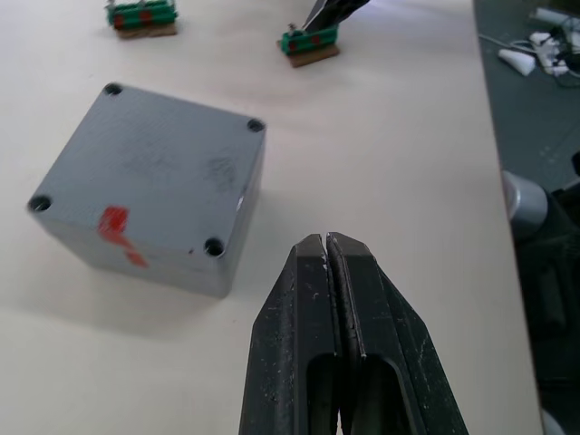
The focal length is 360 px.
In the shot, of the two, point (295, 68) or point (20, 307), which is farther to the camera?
point (295, 68)

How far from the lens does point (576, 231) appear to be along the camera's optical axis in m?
0.318

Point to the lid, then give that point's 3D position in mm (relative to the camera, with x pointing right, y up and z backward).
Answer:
(149,162), at (-58, 22, -146)

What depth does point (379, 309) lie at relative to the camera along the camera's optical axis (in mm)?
65

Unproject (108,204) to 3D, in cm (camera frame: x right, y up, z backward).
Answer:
(-6.9, 0.4, -13.4)

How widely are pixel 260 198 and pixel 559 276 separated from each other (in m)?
0.257

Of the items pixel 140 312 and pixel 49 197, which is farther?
pixel 140 312

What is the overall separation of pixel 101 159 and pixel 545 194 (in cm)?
41.8

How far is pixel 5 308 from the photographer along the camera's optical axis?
163mm

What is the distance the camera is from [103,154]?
144mm

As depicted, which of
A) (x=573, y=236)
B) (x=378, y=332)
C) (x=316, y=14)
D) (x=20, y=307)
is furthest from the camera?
(x=573, y=236)

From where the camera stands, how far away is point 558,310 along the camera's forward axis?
274 mm

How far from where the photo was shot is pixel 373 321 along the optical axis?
6.3 centimetres

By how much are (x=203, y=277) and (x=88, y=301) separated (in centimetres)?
6.4

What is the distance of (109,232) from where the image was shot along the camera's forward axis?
0.423 feet

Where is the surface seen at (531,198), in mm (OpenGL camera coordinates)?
(250, 19, -365)

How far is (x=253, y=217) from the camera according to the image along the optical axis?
20.2cm

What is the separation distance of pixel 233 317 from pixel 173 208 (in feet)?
0.221
